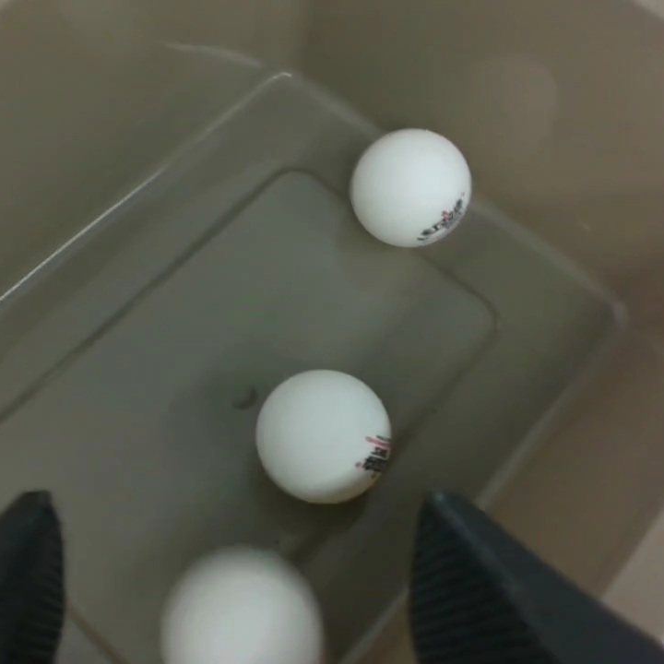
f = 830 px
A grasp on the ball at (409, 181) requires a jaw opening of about 1.6 inches.
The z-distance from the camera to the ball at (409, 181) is 11.3 inches.
